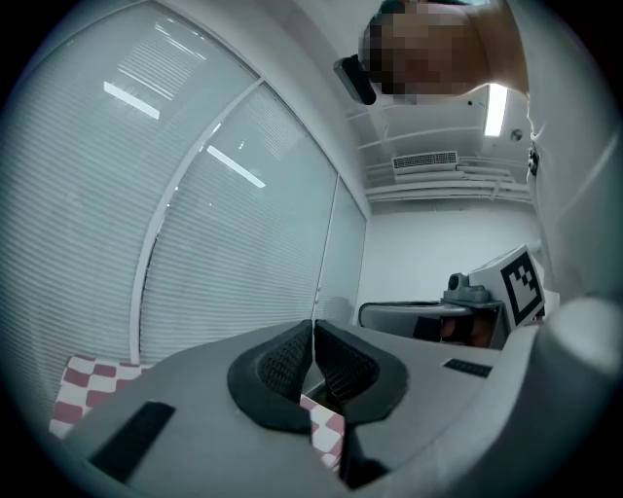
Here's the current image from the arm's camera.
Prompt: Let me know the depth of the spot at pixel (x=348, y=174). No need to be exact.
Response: 62 inches

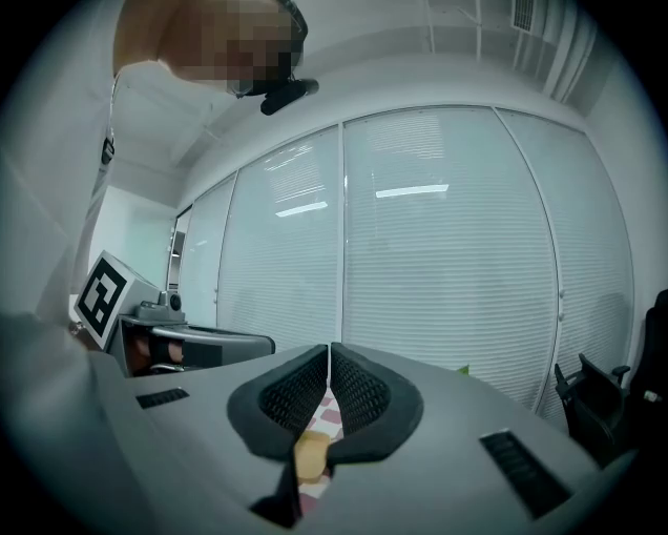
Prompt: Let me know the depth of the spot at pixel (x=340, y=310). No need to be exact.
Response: 29 inches

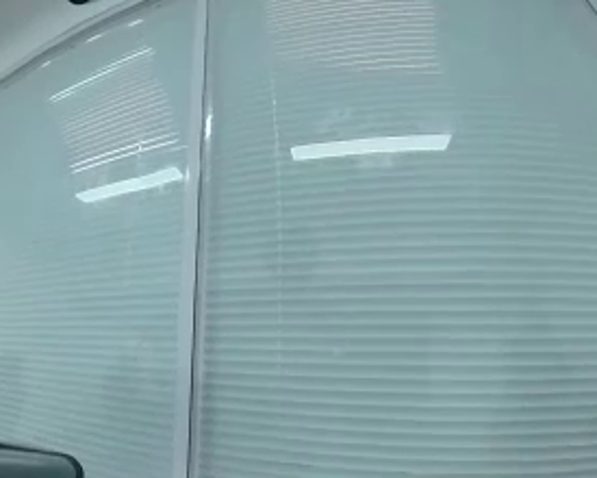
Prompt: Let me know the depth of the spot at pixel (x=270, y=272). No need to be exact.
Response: 24 inches

